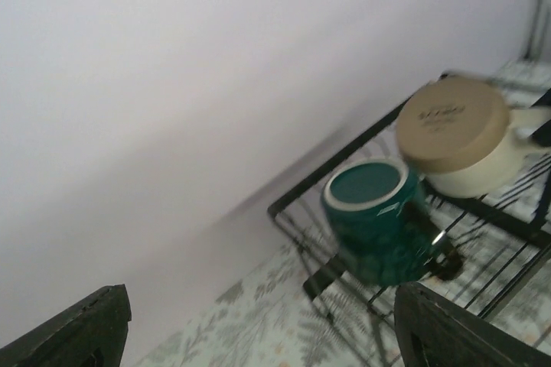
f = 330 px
1. If this photo were printed on thin paper and viewed from the back against a light, which side would the dark green glazed ceramic mug be on, left or right?
left
2. To get rid of the dark green glazed ceramic mug with a single half-width crop, which side should I cut away, right or left?
right
3. For the tan-beige cup to be deleted by the crop, which half of the frame should be trimmed off, left or right?
right
4. Turn the image upside down: which of the tan-beige cup or the dark green glazed ceramic mug would now appear higher?
the dark green glazed ceramic mug
5. To tow the tan-beige cup closer to the centre of the photo, which side of it should the rope be tied to, right or left?
left
